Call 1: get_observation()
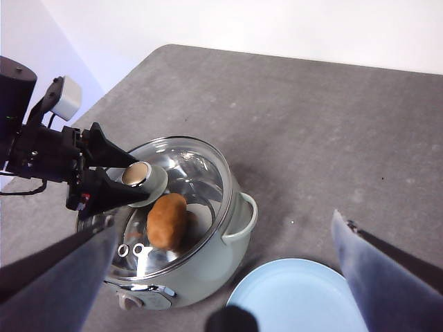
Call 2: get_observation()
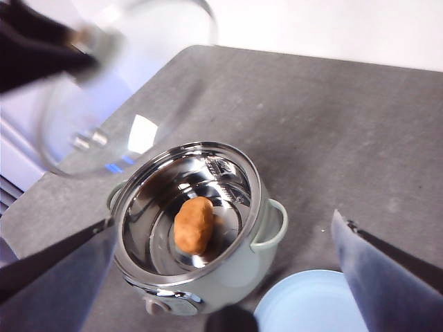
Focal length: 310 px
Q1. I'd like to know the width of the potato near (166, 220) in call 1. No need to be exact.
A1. 6 cm

